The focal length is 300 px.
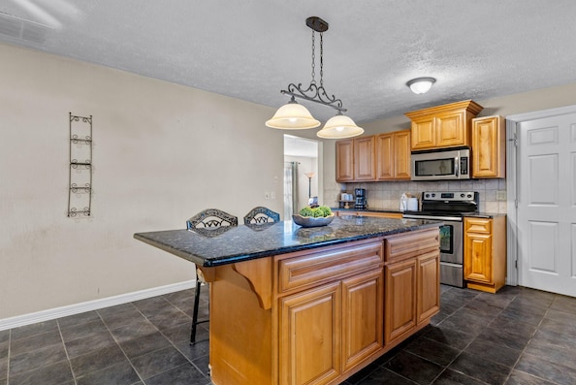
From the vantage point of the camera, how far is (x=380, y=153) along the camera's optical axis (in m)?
4.83

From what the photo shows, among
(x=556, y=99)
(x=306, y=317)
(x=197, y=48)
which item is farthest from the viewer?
(x=556, y=99)

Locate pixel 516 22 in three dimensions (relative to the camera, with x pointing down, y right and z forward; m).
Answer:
(-1.27, 1.70, 2.16)

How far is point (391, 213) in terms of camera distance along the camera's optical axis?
438cm

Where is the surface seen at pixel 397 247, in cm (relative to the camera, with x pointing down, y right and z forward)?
(40, 79, 211)

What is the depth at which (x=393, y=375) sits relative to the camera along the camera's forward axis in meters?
1.89

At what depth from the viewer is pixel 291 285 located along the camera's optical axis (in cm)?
148

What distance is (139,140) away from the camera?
3326 mm

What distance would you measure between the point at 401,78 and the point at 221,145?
2.37 m

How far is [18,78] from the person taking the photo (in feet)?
8.85

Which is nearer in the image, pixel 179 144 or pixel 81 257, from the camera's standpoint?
pixel 81 257

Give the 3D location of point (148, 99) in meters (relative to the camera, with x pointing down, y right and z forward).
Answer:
(-1.06, -1.57, 3.40)

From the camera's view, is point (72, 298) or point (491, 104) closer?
point (72, 298)

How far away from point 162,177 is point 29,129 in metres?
1.22

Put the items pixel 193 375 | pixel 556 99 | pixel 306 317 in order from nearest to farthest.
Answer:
pixel 306 317 → pixel 193 375 → pixel 556 99

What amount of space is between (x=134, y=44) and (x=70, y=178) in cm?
142

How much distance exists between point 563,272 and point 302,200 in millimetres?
7113

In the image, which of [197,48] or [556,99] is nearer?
[197,48]

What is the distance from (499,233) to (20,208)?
504 centimetres

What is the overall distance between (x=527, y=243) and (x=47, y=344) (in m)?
5.02

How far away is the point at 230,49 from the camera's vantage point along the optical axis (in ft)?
8.82

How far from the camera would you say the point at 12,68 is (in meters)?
2.67

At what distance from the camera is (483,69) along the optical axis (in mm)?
2977
